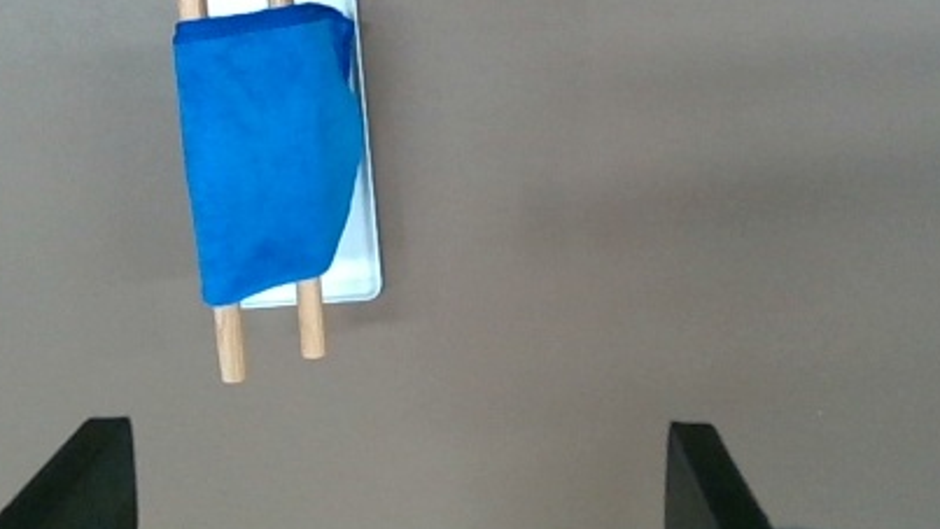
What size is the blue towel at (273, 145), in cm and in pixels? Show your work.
True size ≈ 14.6 cm
Edges: (261, 13), (287, 280)
Size in pixels = √((287 − 261)² + (280 − 13)²) = 268 px
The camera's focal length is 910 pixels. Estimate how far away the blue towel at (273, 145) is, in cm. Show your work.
Depth = focal length × true size ÷ size in pixels = 910 × 14.6 ÷ 268 = 49.6 cm
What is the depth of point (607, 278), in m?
0.621
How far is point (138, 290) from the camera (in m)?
0.624
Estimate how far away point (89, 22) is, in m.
0.598
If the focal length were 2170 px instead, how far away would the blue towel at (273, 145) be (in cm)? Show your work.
Depth = focal length × true size ÷ size in pixels = 2170 × 14.6 ÷ 268 = 118.2 cm
